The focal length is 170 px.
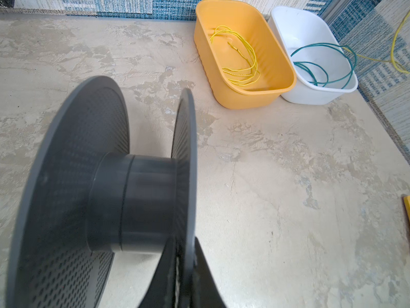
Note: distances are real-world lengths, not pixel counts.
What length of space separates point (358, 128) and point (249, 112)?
0.29 metres

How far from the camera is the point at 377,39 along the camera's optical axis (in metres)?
0.53

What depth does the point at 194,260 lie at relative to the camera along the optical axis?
79 millimetres

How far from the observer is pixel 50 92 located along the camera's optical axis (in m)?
0.26

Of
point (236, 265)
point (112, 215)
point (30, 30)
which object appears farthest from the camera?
point (30, 30)

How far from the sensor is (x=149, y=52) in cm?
35.8

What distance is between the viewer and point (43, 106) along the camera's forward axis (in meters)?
0.25

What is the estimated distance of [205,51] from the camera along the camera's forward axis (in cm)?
35.1

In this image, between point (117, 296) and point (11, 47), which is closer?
point (117, 296)

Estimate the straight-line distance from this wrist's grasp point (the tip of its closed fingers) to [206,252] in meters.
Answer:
0.18

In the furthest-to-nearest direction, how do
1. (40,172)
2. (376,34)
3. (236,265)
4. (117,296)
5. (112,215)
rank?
(376,34) > (236,265) > (117,296) > (112,215) > (40,172)

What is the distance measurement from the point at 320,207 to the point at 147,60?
0.43 meters

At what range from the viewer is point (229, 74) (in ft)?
1.31

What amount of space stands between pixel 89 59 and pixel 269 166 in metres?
0.40

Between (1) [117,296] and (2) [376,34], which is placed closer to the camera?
(1) [117,296]

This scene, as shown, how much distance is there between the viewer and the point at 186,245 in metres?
0.07

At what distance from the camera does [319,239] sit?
324 millimetres

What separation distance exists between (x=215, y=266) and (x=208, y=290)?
0.711ft

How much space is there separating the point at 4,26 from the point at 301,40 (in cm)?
70.3

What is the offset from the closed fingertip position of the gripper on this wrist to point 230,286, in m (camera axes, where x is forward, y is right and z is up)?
(0.159, 0.048, -0.125)

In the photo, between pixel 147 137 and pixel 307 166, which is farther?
pixel 307 166

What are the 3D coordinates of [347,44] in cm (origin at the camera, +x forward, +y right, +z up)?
(58.9, 43.7, 31.9)

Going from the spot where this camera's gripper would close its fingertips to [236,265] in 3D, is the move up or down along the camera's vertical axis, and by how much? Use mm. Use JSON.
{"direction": "down", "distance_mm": 104}

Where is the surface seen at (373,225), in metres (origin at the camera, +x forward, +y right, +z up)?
(0.372, 0.312, -0.124)

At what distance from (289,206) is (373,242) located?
167 millimetres

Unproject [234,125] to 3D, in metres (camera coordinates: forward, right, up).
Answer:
(0.356, 0.056, 0.056)

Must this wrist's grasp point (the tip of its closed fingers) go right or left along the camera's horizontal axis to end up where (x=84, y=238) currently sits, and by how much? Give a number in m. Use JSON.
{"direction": "left", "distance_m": 0.064}
